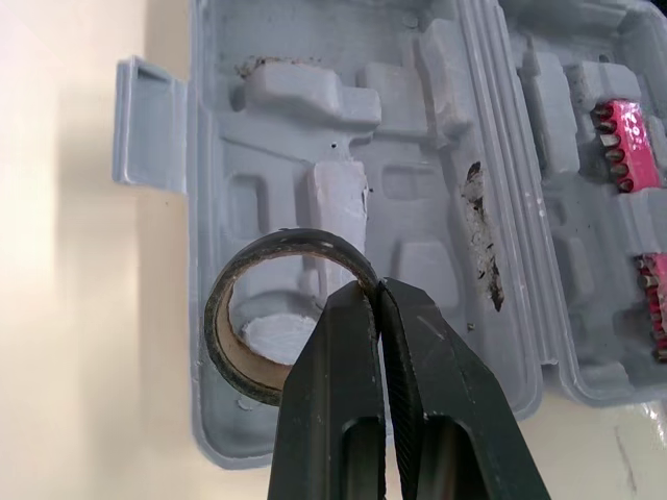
**Question:** Depth to point 75,204, please. Round it.
**Answer:** 13 cm.

**Question:** Camera distance of the tape roll seen at 224,339? Round it.
**Answer:** 10 cm.

**Question:** Is point 399,161 nearer than 8.5 cm to the camera or not? Yes or no?
**Answer:** No.

**Question:** Tell me which of point 546,297 and point 418,307 sits nearer to the lens.
**Answer:** Point 418,307.

**Question:** I need to know which of point 75,170 and point 636,373 is farther from the camera.
**Answer:** Point 636,373.

**Question:** In this picture, how far from the camera is point 331,91? Round it.
**Answer:** 14 cm.

